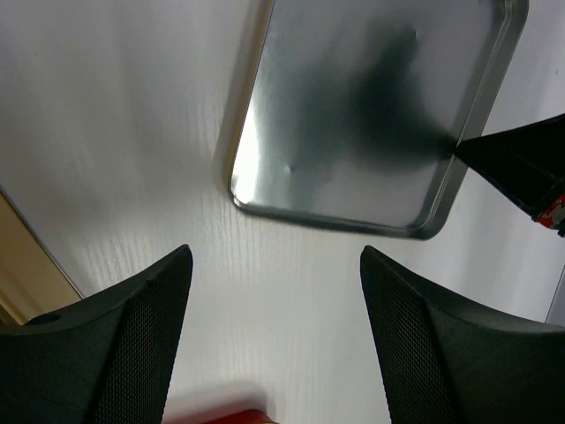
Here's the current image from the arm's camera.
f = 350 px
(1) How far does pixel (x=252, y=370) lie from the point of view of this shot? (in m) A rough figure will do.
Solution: Approximately 0.24 meters
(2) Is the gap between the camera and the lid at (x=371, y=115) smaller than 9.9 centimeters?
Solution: No
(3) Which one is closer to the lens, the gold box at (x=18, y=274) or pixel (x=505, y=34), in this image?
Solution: The gold box at (x=18, y=274)
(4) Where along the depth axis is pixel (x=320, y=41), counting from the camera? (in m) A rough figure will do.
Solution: Approximately 0.18 meters
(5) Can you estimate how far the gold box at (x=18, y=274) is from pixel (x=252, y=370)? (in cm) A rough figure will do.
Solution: Approximately 16 centimeters
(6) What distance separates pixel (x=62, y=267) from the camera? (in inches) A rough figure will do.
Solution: Approximately 6 inches
